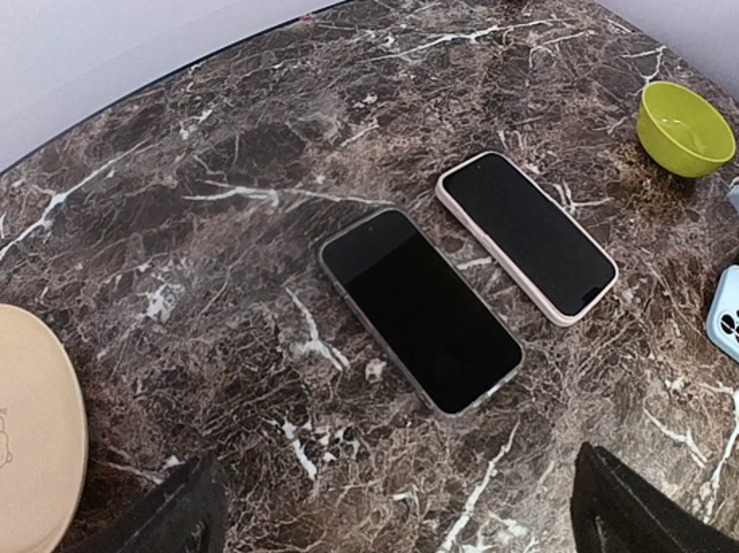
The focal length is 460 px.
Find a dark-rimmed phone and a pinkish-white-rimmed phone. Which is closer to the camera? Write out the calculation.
Dark-rimmed phone: at (421, 310), depth ~ 29.9 cm
Pinkish-white-rimmed phone: at (528, 236), depth ~ 33.4 cm
Depths: 29.9 < 33.4
Closer: dark-rimmed phone
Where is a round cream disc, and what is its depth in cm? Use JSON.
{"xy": [19, 438], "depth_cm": 22.6}
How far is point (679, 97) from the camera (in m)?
0.409
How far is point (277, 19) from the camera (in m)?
0.513
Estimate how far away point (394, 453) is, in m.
0.257
